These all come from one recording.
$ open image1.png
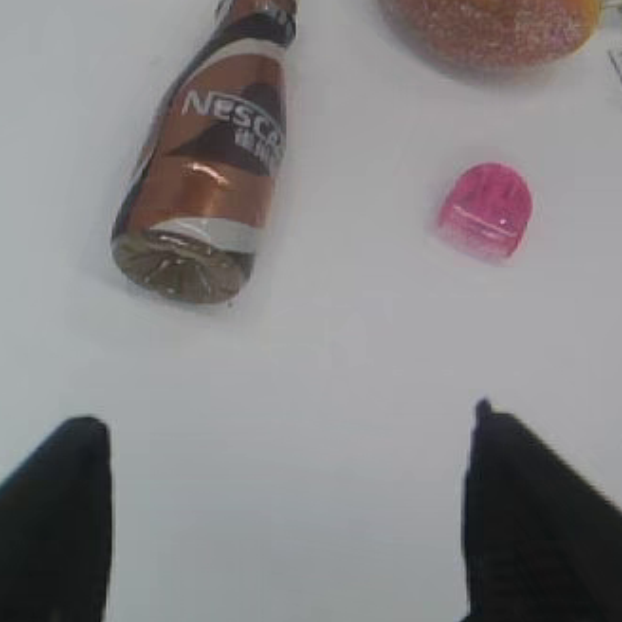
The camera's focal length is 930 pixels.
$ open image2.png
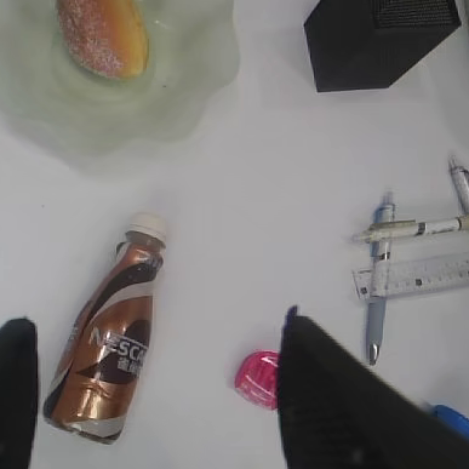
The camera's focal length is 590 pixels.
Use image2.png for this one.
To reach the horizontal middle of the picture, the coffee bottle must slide right.
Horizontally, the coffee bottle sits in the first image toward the left.
